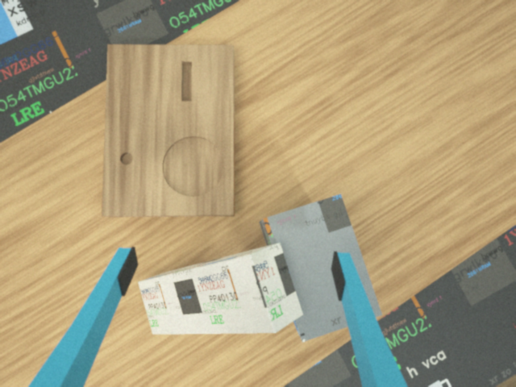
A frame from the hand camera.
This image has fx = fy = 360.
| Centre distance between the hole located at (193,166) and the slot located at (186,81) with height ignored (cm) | 7 |
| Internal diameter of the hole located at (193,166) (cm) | 5 |
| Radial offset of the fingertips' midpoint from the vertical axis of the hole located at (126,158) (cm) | 12 |
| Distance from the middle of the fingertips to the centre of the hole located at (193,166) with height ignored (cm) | 8 |
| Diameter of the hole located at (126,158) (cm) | 1 |
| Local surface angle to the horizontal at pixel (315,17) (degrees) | 0 |
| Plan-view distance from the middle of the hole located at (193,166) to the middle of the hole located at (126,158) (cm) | 6 |
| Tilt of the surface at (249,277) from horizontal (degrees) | 47 |
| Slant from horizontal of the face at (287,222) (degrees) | 0 |
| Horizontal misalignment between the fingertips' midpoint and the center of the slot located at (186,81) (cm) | 15 |
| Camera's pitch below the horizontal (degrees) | 84 |
